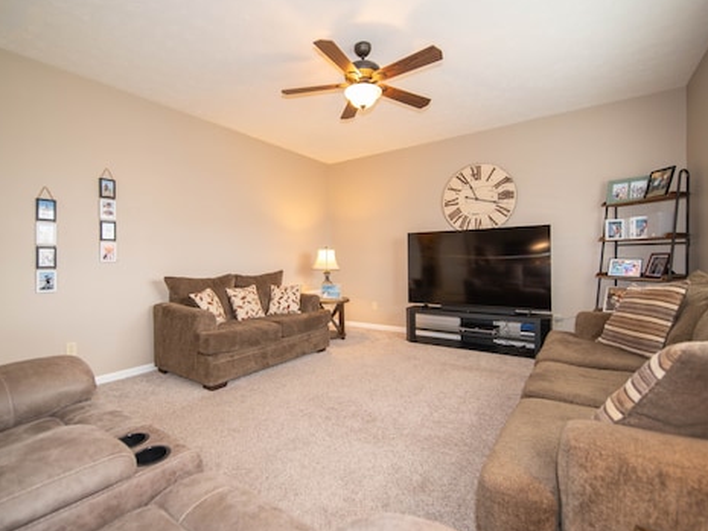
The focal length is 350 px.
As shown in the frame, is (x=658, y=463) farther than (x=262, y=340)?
No

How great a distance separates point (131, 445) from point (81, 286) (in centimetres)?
246

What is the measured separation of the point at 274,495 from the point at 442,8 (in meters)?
2.86

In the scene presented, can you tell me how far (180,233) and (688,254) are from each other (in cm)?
488

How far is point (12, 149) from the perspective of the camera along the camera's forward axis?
8.14ft

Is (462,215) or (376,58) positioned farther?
(462,215)

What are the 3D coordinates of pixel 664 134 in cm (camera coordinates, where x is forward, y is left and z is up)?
(350, -294, 125)

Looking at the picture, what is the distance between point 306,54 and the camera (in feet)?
8.65

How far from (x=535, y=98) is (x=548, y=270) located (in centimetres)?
174

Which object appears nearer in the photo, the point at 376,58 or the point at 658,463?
the point at 658,463

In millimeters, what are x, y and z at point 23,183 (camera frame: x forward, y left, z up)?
(2533, 2540, 631)

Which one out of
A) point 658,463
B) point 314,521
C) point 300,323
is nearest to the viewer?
point 658,463

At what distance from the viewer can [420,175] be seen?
483cm

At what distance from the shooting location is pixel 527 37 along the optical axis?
2.56 m

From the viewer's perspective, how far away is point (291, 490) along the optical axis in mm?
1587

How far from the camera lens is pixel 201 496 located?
2.85ft

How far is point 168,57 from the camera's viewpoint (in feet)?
8.55

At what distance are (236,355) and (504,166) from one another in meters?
3.65

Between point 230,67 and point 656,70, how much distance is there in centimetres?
355

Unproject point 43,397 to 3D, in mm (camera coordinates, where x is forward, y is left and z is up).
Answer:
(1269, 1193, -507)

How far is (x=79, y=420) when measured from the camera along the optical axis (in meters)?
1.22

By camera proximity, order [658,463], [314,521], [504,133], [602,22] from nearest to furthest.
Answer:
[658,463] < [314,521] < [602,22] < [504,133]

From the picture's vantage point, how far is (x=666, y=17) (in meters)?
2.40
